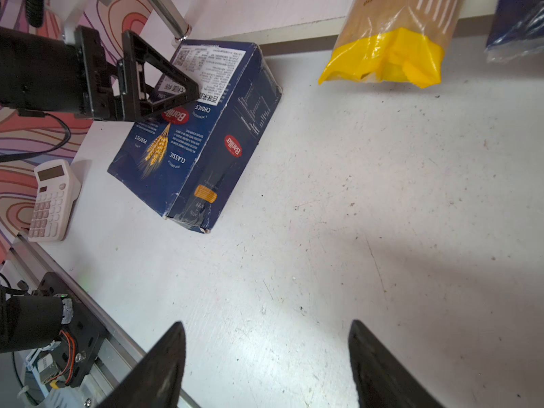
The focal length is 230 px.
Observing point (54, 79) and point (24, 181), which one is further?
point (24, 181)

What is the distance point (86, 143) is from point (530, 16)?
2.176 ft

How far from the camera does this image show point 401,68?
0.161m

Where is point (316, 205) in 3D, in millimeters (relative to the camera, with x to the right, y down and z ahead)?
(45, 1, 239)

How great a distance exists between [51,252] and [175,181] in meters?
0.371

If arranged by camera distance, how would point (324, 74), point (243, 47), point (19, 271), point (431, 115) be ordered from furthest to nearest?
point (19, 271) → point (243, 47) → point (431, 115) → point (324, 74)

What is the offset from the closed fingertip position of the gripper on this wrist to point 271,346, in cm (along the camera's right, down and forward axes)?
(0.2, 7.3, 11.7)

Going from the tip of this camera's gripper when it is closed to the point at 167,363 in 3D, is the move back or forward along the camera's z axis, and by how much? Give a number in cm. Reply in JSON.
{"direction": "back", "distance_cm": 1.9}

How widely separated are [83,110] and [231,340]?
0.251m

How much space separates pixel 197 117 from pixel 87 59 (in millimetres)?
99

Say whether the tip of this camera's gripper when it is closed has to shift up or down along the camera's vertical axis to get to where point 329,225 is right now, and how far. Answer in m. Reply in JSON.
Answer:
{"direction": "up", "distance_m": 0.031}

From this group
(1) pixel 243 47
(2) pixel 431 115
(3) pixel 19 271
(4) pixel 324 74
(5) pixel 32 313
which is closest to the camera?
(4) pixel 324 74

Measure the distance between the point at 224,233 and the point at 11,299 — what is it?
11.42 inches

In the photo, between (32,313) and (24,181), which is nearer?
(32,313)

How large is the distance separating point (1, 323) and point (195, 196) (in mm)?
261

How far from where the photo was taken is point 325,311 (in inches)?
8.06

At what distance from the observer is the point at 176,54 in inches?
11.96

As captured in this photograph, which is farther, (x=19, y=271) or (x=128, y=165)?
(x=19, y=271)

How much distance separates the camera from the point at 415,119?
22.7 cm

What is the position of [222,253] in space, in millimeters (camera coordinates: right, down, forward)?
(-59, 54, 265)

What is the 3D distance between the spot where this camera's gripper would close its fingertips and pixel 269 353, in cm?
14.0

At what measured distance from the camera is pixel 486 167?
0.633 ft

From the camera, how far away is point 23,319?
0.273 m

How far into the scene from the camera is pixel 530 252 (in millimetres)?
167

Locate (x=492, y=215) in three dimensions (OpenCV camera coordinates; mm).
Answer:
(170, 8, 182)

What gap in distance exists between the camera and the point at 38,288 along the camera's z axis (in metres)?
0.370

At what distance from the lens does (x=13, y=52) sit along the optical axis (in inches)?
6.65
